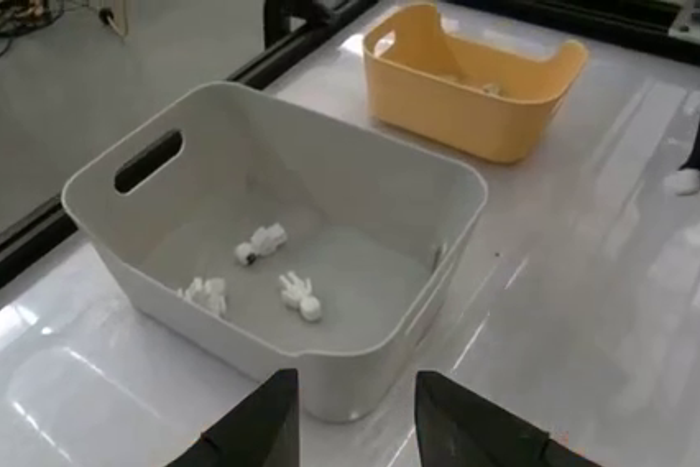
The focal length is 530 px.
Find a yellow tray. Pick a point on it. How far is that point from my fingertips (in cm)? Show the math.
Where the fingertips would meet: pixel (359, 394), depth ≈ 11.0 cm
Yellow tray: pixel (446, 115), depth ≈ 38.7 cm
Ahead = object depth - fingertip depth = 38.7 - 11.0 = 27.7 cm
Right of the fingertips ≈ 8.9 cm
Down from the fingertips ≈ -15.4 cm
Straight-line distance = √(ahead² + right² + down²) = √(27.7² + 8.9² + (-15.4)²) = 32.9 cm
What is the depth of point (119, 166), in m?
0.305
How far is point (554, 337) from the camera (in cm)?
30.5
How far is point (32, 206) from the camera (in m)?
1.668
